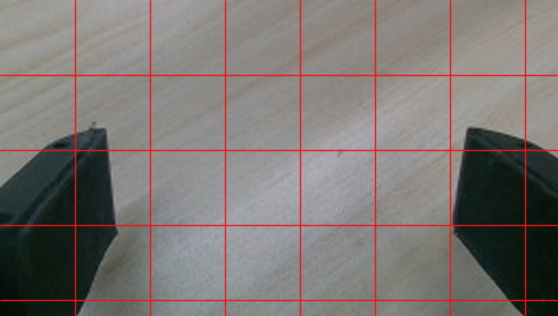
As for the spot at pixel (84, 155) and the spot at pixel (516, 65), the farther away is the spot at pixel (516, 65).
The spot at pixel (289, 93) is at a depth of 13 cm.
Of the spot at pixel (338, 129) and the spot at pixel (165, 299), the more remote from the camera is the spot at pixel (338, 129).
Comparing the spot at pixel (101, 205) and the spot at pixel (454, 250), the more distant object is the spot at pixel (454, 250).
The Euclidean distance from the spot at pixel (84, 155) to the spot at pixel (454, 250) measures 9 cm.
